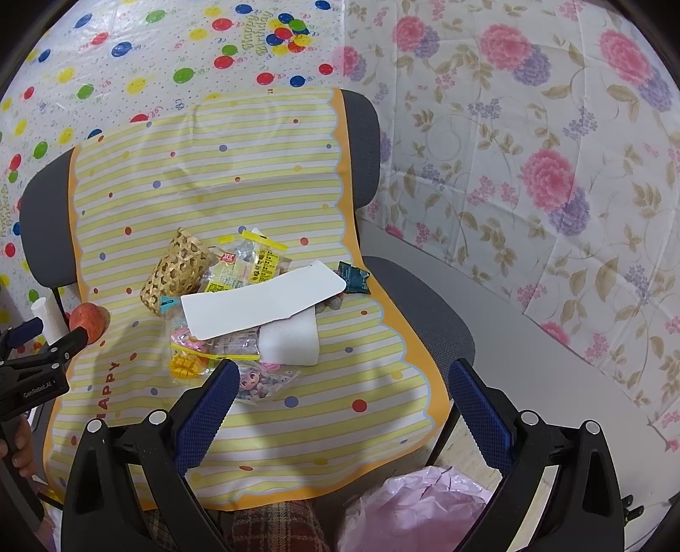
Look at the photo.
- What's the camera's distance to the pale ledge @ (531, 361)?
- 45.8 cm
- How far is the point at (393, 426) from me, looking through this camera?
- 24.8 cm
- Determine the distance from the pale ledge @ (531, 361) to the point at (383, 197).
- 57.3 cm
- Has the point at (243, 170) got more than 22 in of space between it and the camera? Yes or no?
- no
